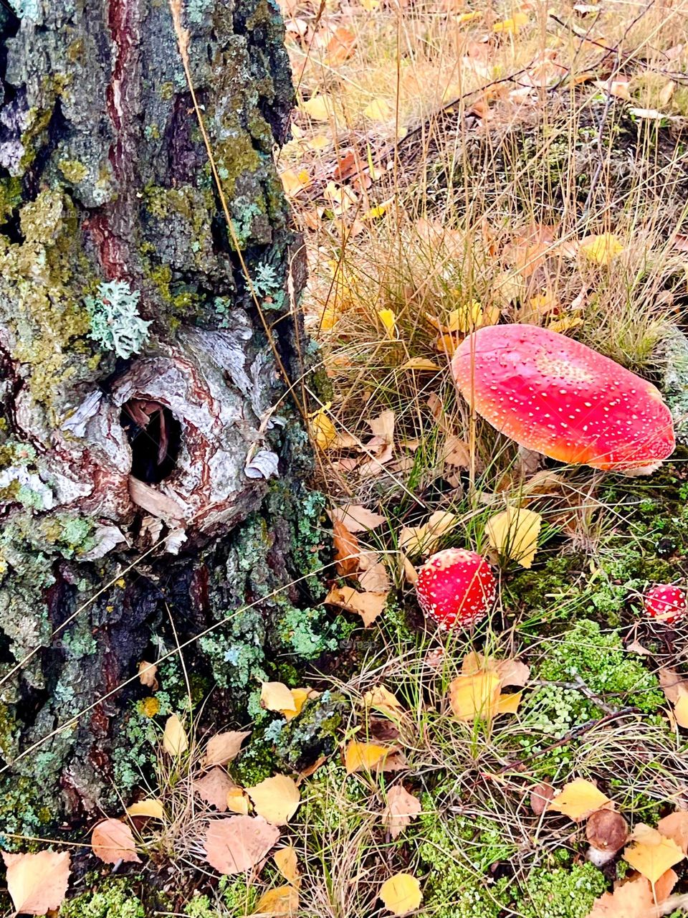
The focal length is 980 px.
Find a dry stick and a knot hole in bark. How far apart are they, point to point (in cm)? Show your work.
Dry stick: pixel (567, 739), depth ≈ 63.5 cm
Knot hole in bark: pixel (151, 439), depth ≈ 63.8 cm
Offset in the image plane ≈ 33.4 cm
Depth offset = 63.8 − 63.5 = 0.3 cm
Total distance = √(offset in the image plane² + depth offset²) = √(33.4² + 0.3²) = 33.4 cm
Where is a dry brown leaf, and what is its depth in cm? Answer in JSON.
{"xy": [239, 843], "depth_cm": 61.2}
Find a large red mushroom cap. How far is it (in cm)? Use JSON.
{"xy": [563, 399], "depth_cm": 70.8}
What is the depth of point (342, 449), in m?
0.83
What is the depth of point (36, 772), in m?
0.62
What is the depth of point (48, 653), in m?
0.62
